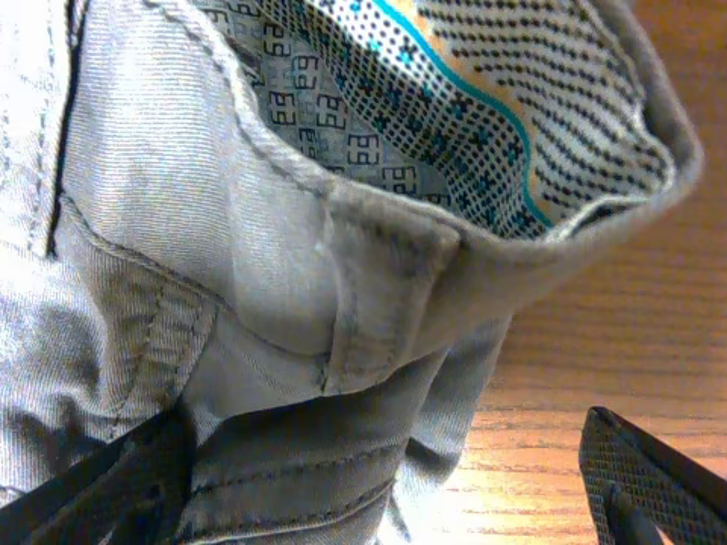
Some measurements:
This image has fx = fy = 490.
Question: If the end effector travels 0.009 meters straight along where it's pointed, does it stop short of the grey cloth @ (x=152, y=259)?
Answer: yep

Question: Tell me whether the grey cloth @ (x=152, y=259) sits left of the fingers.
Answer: yep

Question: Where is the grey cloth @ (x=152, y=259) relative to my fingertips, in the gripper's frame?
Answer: 0.048 meters to the left, 0.030 meters up and 0.023 meters forward

